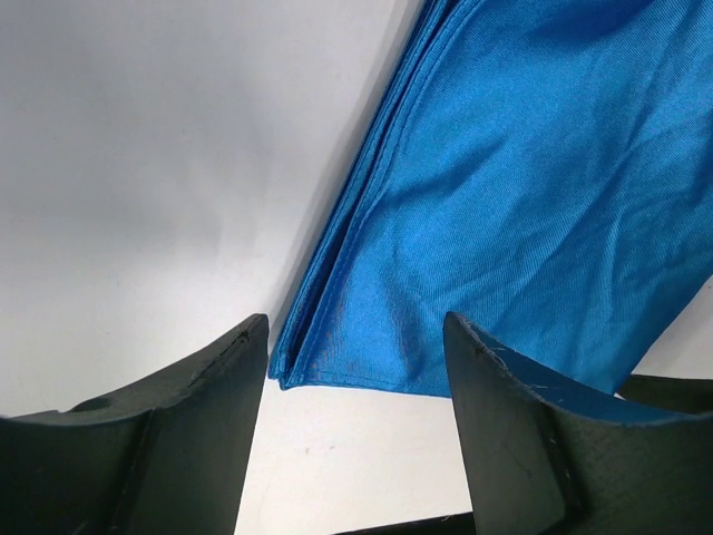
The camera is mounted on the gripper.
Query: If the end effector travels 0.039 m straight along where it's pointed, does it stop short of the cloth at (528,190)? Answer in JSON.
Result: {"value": true}
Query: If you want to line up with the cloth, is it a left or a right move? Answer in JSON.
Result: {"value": "right"}
